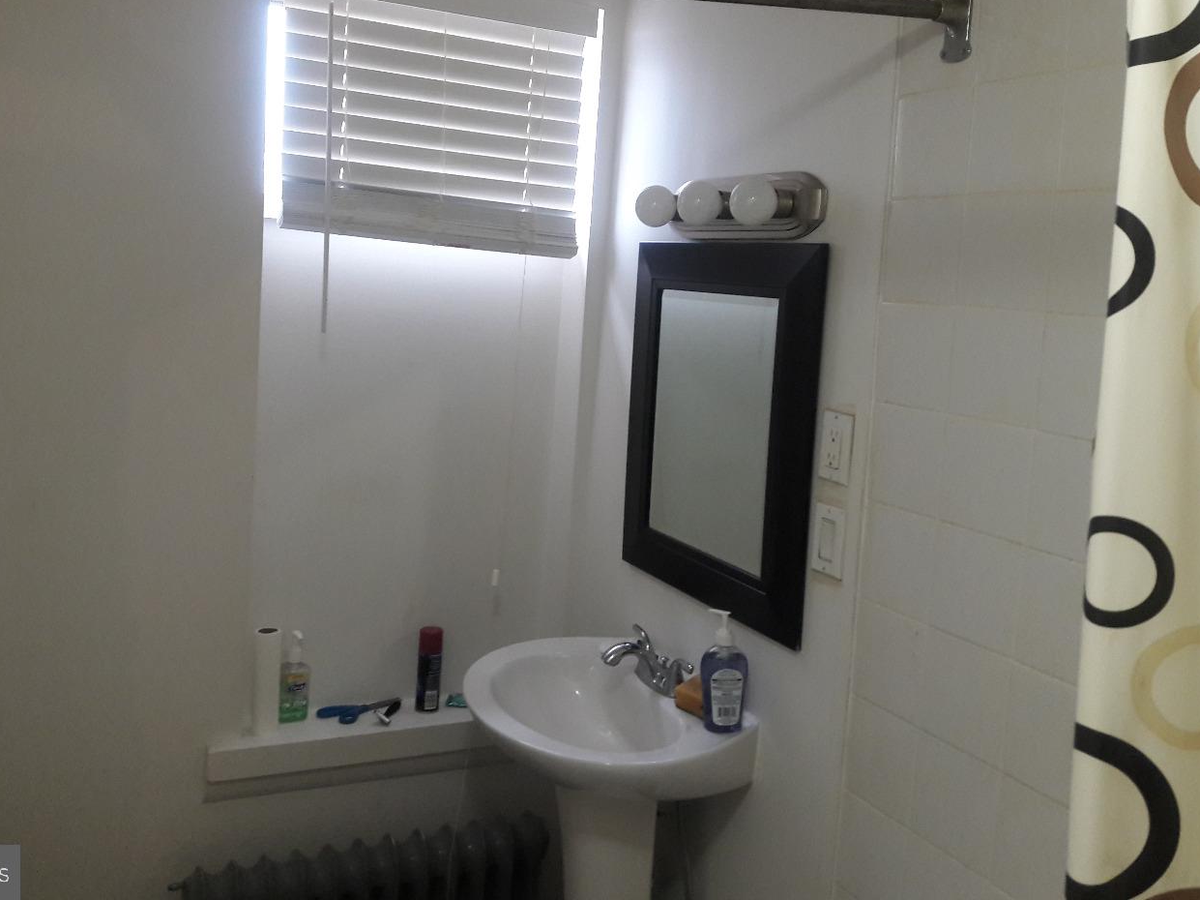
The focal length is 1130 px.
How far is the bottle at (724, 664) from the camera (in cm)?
196.4
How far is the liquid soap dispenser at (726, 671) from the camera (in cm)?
196.4
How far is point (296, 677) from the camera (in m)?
2.388
